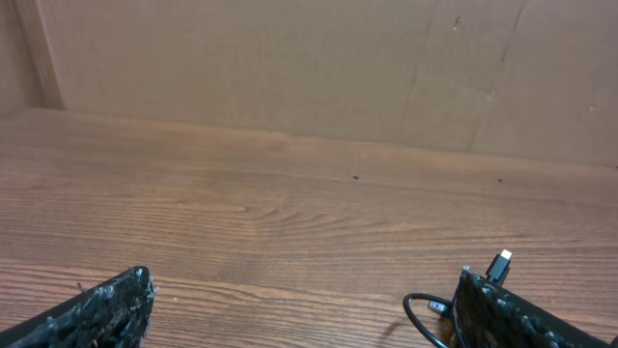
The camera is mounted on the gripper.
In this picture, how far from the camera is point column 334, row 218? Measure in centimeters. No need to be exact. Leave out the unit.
40

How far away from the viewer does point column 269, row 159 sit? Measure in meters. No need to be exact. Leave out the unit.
0.52

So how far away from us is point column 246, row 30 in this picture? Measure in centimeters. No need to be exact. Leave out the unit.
54

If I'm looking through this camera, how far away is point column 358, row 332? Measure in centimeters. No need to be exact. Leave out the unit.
27

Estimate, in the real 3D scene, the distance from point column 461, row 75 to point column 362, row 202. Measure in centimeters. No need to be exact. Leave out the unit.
32

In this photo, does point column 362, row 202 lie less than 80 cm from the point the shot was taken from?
Yes.

